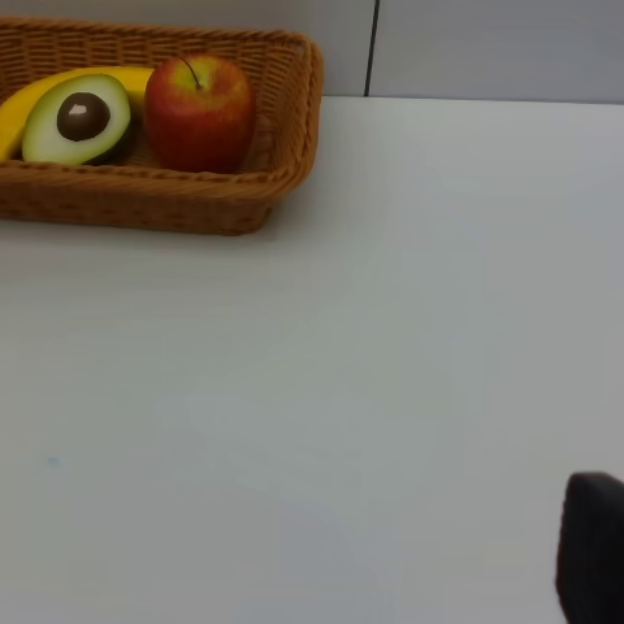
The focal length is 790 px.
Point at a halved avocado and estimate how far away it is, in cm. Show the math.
Pixel: (77, 122)
Opposite edges: (27, 119), (130, 119)
Size in the image = 130 - 27 = 103 px
True size: about 7.5 cm
Distance from the camera = focal length * true size / size in the image = 790 * 7.5 / 103 = 57.5 cm
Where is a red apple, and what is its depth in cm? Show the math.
Pixel: (199, 96)
Opposite edges: (144, 113), (255, 113)
Size in the image = 255 - 144 = 111 px
True size: about 7.8 cm
Distance from the camera = focal length * true size / size in the image = 790 * 7.8 / 111 = 55.5 cm
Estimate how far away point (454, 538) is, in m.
0.420
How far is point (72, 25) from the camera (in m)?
0.652
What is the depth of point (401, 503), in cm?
43.3
